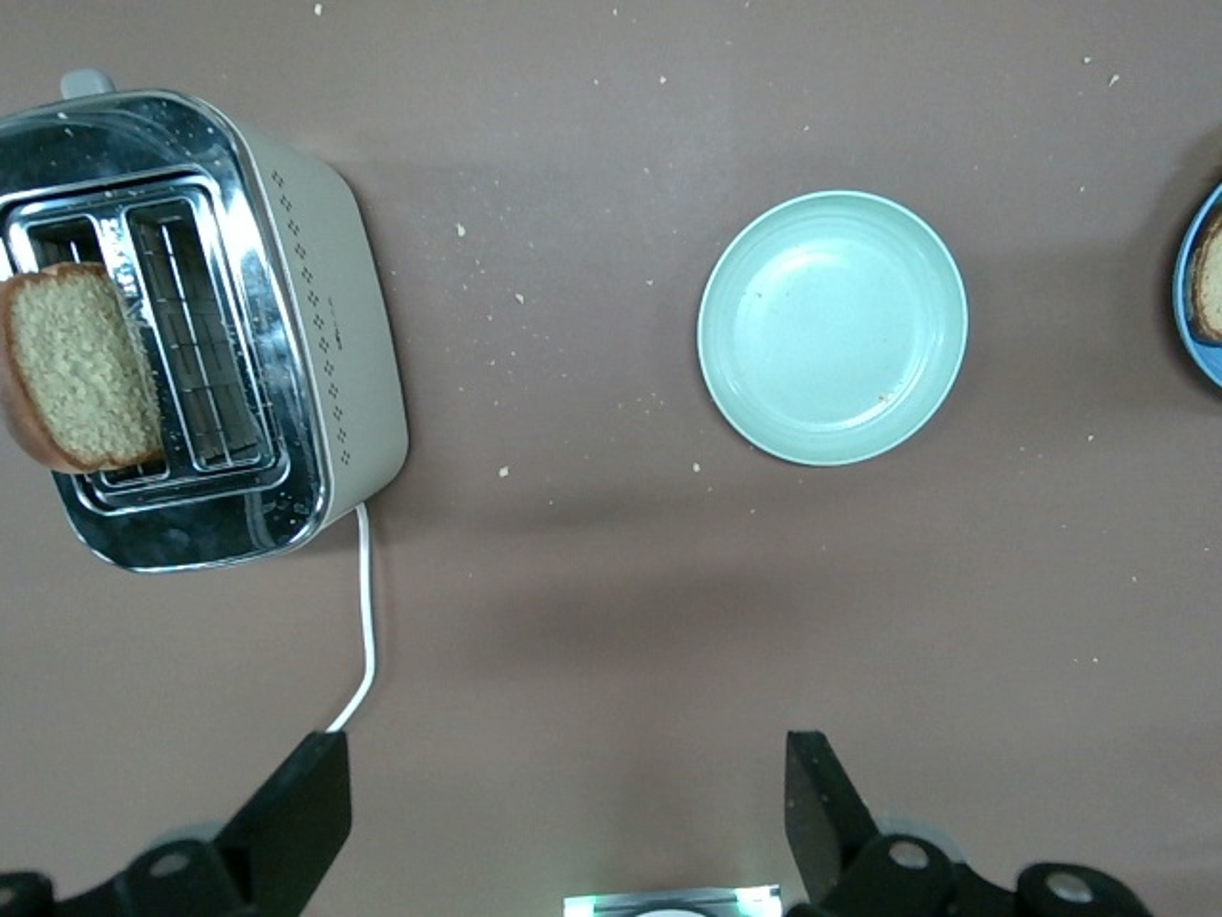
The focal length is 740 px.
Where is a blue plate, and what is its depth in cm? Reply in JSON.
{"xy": [833, 310], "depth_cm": 55.4}
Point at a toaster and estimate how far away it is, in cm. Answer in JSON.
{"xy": [231, 243], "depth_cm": 37.5}
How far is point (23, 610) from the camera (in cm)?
60.8
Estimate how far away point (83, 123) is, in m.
0.363
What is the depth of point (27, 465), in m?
0.583
